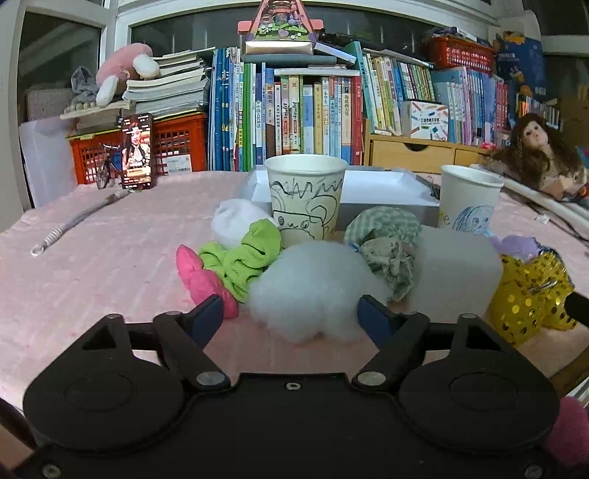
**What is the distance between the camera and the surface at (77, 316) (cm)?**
16.4cm from the camera.

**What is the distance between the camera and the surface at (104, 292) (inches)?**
Looks like 7.8in.

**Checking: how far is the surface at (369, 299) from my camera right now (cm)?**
The depth is 13.4cm.

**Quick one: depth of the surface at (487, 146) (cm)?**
60.1cm.

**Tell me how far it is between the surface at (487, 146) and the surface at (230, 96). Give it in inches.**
They're about 27.0in apart.

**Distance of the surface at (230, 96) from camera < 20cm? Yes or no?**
No

